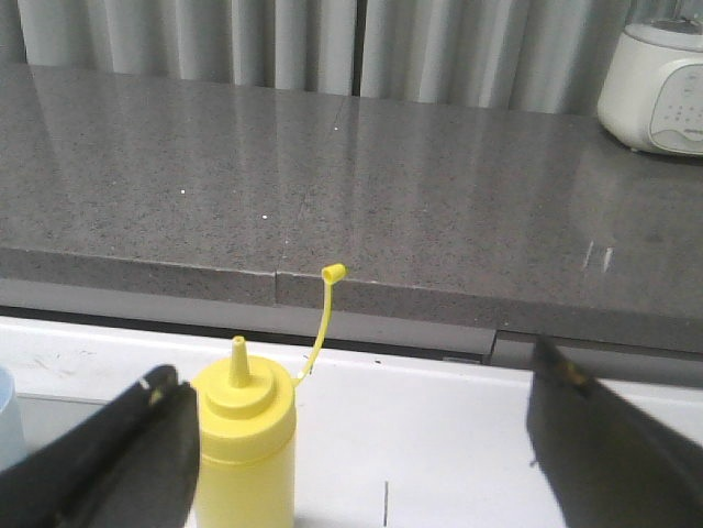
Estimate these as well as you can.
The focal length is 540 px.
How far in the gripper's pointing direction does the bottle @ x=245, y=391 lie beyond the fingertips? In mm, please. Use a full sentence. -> The gripper's remaining advance to be level with the bottle @ x=245, y=391 is 147mm.
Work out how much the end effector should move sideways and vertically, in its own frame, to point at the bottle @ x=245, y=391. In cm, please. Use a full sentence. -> The sideways and vertical offset from the gripper's axis to the bottle @ x=245, y=391 is 5.9cm to the left and 10.0cm down.
